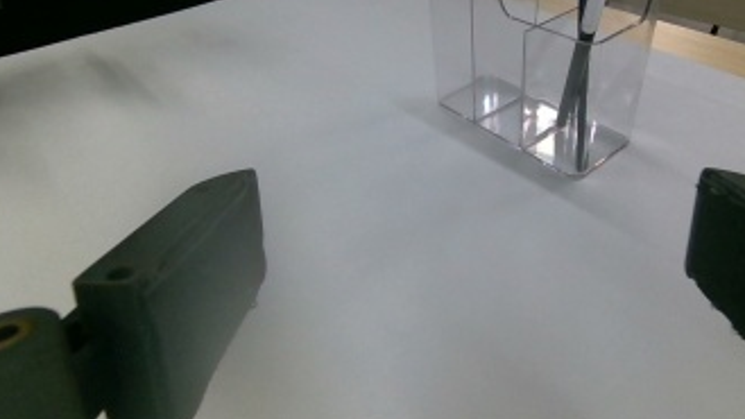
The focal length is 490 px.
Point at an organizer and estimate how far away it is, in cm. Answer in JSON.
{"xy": [508, 44], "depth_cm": 27.4}
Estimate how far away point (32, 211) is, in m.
0.297
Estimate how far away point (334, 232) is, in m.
0.266
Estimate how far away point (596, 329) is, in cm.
20.8
